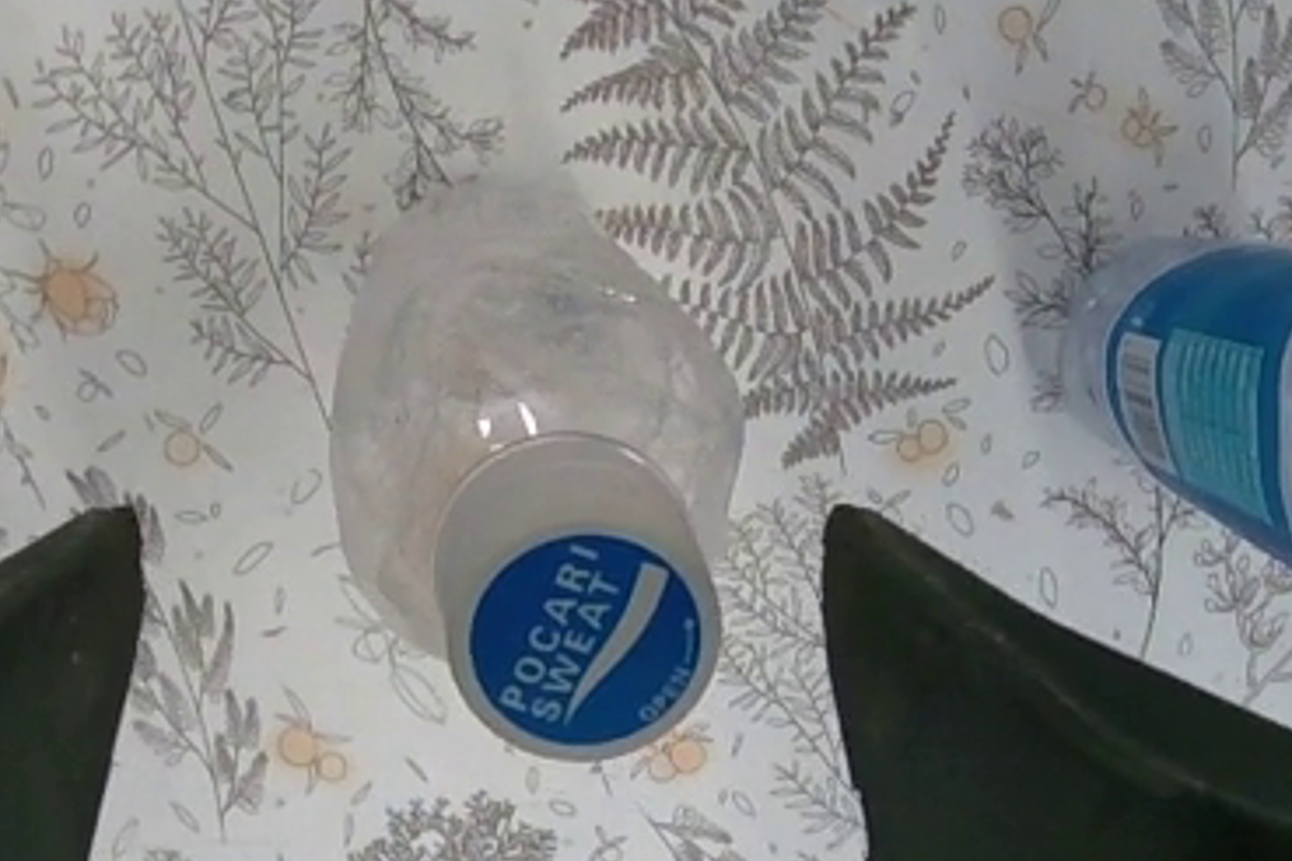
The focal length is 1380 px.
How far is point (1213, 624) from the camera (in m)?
0.37
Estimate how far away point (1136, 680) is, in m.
0.10
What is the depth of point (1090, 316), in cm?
32.8
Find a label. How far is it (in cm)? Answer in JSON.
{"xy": [586, 624], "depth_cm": 13.7}
